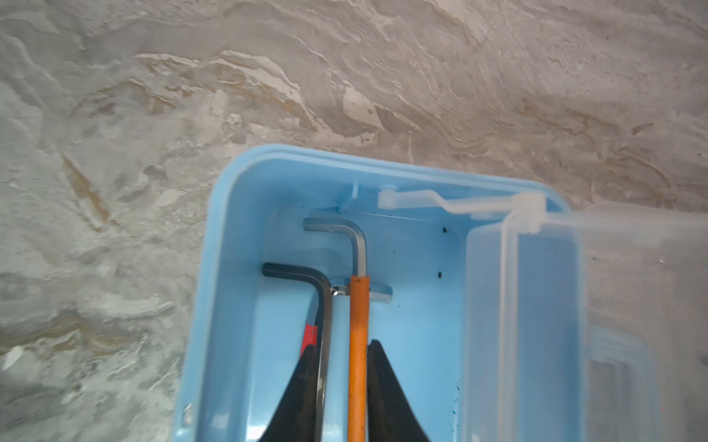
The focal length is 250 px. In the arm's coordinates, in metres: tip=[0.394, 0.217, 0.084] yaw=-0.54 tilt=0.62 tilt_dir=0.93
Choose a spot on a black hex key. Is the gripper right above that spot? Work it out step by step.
Black hex key: pixel (323, 306)
Going straight down, the gripper lands at: (327, 320)
Gap right in the image ≈ -0.002 m
Gap up in the image ≈ 0.008 m
Image right, in the arm's axes = (cos(yaw), sin(yaw)) = (cos(-0.54), sin(-0.54)) = (0.858, -0.514)
Image up, in the arm's axes = (-sin(yaw), cos(yaw)) = (0.514, 0.858)
Move = gap right * image right + gap up * image up = -0.002 * (0.858, -0.514) + 0.008 * (0.514, 0.858) = (0.002, 0.008) m
Target = tip + move = (0.394, 0.217) + (0.002, 0.008) = (0.396, 0.225) m
Length of the move = sqrt(0.002^2 + 0.008^2) = 0.008 m
Lined up (within 0.02 m)? 0.008 < 0.02, so yes
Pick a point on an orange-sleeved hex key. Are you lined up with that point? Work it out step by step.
Orange-sleeved hex key: pixel (358, 344)
Going straight down, the gripper lands at: (327, 320)
Gap right in the image ≈ 0.017 m
Gap up in the image ≈ -0.011 m
Image right, in the arm's axes = (cos(yaw), sin(yaw)) = (cos(-0.54), sin(-0.54)) = (0.858, -0.514)
Image up, in the arm's axes = (-sin(yaw), cos(yaw)) = (0.514, 0.858)
Move = gap right * image right + gap up * image up = 0.017 * (0.858, -0.514) + (-0.011) * (0.514, 0.858) = (0.009, -0.018) m
Target = tip + move = (0.394, 0.217) + (0.009, -0.018) = (0.403, 0.199) m
Length of the move = sqrt(0.009^2 + (-0.018)^2) = 0.02012 m
Lined up (within 0.02 m)? 0.02012 >= 0.02, so no
